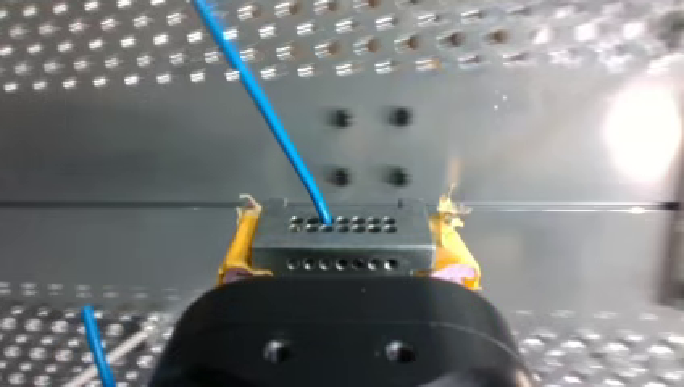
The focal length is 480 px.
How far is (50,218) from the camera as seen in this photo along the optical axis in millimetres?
304

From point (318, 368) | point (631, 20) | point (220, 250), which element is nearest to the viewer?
point (318, 368)

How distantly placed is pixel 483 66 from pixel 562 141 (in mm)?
52

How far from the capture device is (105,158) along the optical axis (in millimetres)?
287

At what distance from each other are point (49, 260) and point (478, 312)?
1.023 feet

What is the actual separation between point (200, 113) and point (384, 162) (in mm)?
106

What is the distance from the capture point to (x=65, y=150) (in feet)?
0.96

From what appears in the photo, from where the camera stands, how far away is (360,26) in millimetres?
242

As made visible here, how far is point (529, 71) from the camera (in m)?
0.23

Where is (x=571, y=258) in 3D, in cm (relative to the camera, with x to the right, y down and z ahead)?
(11.7, 3.0, 24.5)

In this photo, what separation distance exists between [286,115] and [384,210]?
14.7cm

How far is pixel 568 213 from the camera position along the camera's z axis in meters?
0.24

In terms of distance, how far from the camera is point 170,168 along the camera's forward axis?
0.921 ft

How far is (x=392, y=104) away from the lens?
24.7 centimetres

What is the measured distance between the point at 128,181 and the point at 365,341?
0.829 ft

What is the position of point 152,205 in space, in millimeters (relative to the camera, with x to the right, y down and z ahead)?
(-112, 4, 288)

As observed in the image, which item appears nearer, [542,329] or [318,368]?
[318,368]

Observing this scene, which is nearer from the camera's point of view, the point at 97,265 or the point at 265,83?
the point at 265,83

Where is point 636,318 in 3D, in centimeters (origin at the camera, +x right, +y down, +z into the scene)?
(14.9, 6.0, 24.4)

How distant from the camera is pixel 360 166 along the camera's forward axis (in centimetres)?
25.7

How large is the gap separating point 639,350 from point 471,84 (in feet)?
0.53

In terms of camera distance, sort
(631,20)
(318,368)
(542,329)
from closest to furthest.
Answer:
(318,368) < (631,20) < (542,329)

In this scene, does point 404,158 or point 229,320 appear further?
point 404,158
